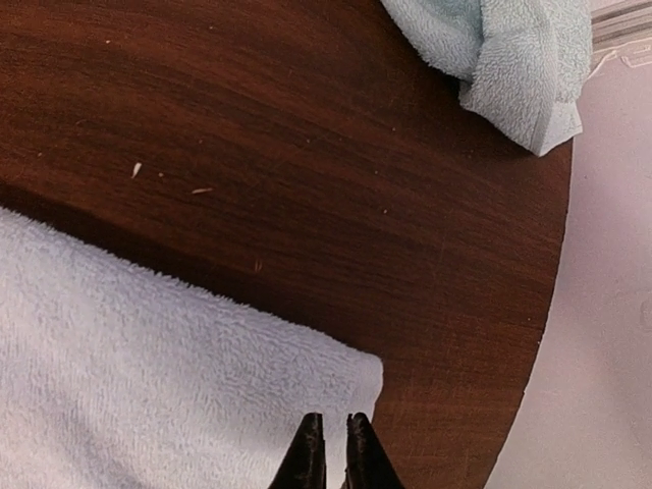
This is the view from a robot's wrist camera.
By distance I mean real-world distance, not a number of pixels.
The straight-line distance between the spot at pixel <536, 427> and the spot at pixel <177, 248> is two hundred eighty-one millimetres.
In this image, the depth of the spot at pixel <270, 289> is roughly one hundred twenty-one millimetres.
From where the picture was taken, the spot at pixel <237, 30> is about one hundred nine millimetres away.
